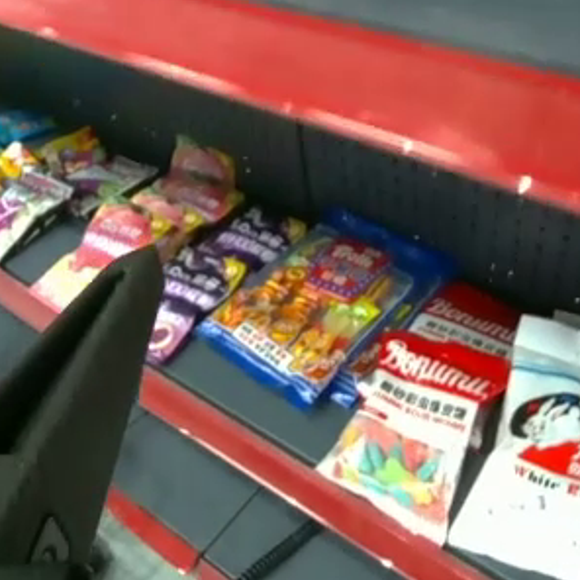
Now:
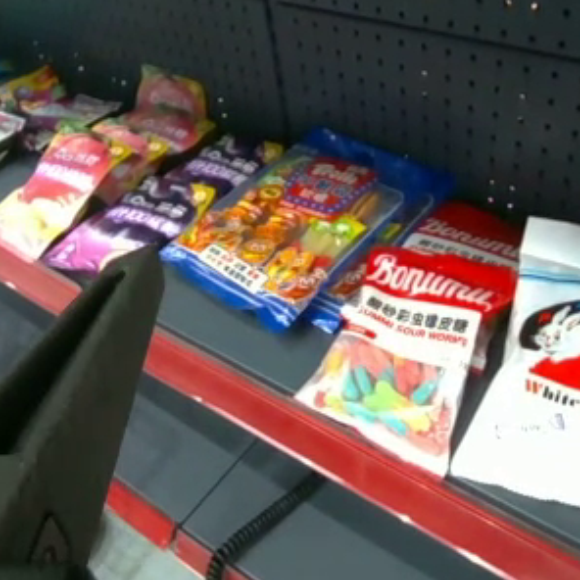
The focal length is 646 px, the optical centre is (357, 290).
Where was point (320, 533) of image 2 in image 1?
[328, 573]
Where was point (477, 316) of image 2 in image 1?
[474, 405]
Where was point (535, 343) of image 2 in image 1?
[524, 432]
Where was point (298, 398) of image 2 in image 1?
[319, 469]
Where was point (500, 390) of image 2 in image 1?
[492, 472]
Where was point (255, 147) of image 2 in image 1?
[281, 222]
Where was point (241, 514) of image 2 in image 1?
[257, 545]
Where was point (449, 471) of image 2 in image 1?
[447, 540]
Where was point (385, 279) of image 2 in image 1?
[396, 363]
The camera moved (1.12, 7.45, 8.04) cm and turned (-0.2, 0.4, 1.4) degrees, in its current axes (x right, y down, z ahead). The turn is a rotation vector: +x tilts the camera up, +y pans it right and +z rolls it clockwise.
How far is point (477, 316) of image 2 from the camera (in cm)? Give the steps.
Same point in image 1: (474, 405)
Lens distortion: small
Without the rotation = (474, 405) rotated by (0.2, -0.4, -1.4) degrees = (472, 400)
Parallax in y = 400 - 316 = 84 px
Pixels from centre = 400 - 290 = 110 px
Depth = (focal length × move down - pixels from centre × move ahead) / parallax = (646 × 7.45 - 110 × 8.04) / 84 = (4812.7 - 884.4) / 84 = 3928.3 / 84 = 46.8 cm
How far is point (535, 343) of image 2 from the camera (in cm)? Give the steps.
Same point in image 1: (524, 432)
Lens distortion: small
Without the rotation = (524, 432) rotated by (0.2, -0.4, -1.4) degrees = (522, 425)
Parallax in y = 425 - 343 = 82 px
Pixels from centre = 425 - 290 = 135 px
Depth = (focal length × move down - pixels from centre × move ahead) / parallax = (646 × 7.45 - 135 × 8.04) / 82 = (4812.7 - 1085.4) / 82 = 3727.3 / 82 = 45.5 cm
